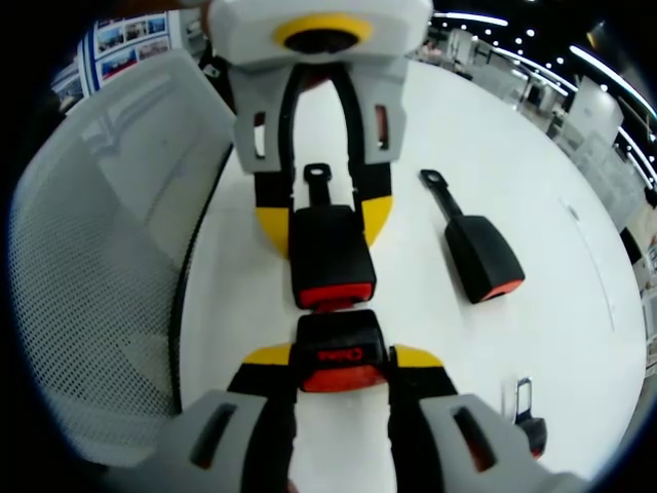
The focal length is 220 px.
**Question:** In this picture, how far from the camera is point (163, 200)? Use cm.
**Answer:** 14.5 cm.

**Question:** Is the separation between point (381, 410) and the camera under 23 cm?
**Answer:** Yes.

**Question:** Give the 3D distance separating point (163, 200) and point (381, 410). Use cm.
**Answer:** 23.4 cm.

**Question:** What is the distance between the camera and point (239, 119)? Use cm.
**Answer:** 9.0 cm.

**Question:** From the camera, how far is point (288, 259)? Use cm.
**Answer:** 15.9 cm.

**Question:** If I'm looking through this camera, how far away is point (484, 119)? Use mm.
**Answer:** 395 mm.

